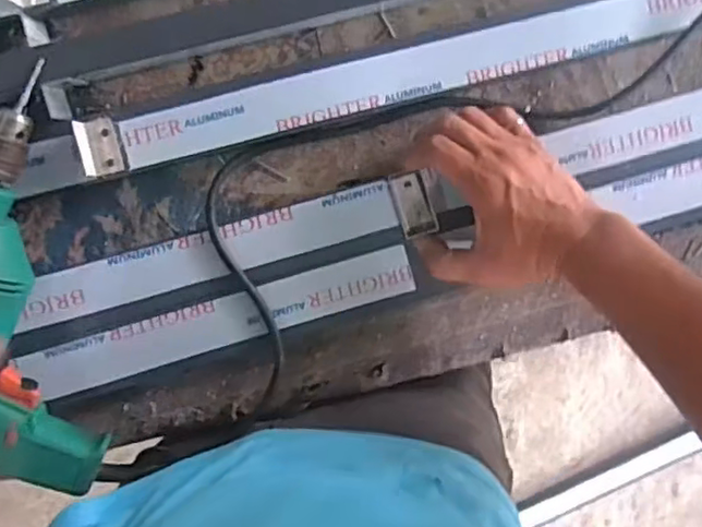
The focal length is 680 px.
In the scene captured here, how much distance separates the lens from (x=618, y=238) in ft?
1.459

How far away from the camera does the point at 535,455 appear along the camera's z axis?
4.543ft

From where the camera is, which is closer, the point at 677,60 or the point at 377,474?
the point at 377,474

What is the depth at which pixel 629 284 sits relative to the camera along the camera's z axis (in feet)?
1.410

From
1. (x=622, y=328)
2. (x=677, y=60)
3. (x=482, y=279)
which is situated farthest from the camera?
(x=677, y=60)

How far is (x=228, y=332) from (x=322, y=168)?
148mm

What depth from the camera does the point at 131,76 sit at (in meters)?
0.525

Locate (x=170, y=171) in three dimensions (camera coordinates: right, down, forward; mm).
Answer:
(-142, -73, 533)

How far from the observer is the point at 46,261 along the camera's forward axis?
53.9cm

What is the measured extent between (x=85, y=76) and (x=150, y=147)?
3.09 inches

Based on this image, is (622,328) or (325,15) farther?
(325,15)

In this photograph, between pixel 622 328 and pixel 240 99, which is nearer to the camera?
pixel 622 328

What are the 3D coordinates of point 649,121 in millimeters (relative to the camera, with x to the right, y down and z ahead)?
(240, -115, 530)

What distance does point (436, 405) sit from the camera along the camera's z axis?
57.2 centimetres

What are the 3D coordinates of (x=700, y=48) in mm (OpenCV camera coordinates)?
(291, -179, 543)

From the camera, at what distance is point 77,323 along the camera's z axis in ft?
1.710

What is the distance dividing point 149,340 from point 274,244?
120mm

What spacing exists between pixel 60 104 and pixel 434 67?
28.4 centimetres

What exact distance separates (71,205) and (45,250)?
0.041 m

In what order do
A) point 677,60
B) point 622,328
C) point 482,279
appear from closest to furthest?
point 622,328
point 482,279
point 677,60

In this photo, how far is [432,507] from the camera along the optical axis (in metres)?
0.441

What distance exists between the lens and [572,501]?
141.1 cm

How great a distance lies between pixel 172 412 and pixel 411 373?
0.641 feet
